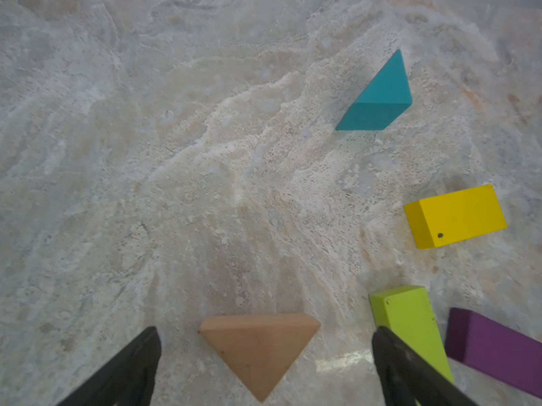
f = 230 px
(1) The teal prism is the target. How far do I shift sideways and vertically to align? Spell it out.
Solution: right: seventy-four millimetres and up: eighty millimetres
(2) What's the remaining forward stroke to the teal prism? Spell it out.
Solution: ninety-four millimetres
